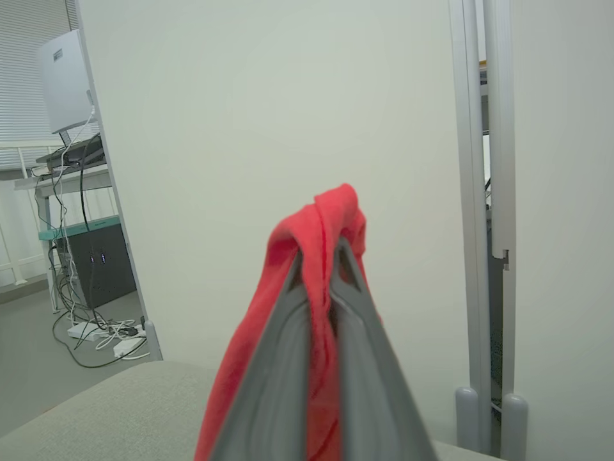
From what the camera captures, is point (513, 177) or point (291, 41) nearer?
point (513, 177)

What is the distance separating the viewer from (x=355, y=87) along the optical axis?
56.1 cm

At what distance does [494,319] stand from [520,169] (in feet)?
0.863

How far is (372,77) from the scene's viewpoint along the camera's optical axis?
1.777ft

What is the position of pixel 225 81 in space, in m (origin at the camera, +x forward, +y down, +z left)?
(0.697, -0.329, 0.180)

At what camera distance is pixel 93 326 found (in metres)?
1.444

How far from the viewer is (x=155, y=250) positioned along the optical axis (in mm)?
973

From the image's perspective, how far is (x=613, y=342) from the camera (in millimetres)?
429

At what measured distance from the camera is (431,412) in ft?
2.037

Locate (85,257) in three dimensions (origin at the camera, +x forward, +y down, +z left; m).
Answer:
(1.574, 0.129, 1.078)

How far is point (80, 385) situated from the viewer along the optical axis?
42.80 inches

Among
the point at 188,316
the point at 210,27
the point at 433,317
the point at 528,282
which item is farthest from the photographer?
the point at 188,316

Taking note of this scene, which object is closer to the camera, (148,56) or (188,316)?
(148,56)

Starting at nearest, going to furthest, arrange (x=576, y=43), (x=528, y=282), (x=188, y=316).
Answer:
(x=576, y=43) < (x=528, y=282) < (x=188, y=316)

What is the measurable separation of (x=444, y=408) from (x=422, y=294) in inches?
9.55

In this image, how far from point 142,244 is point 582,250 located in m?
1.073

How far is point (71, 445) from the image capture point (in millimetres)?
392

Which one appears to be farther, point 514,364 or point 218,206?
point 218,206

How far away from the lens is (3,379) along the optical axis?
3.859 feet

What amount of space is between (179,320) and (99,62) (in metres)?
0.776

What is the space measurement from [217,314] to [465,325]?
647 mm

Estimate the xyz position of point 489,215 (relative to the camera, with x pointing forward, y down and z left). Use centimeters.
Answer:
(50.0, -2.5, -30.4)

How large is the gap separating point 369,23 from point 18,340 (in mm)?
1880
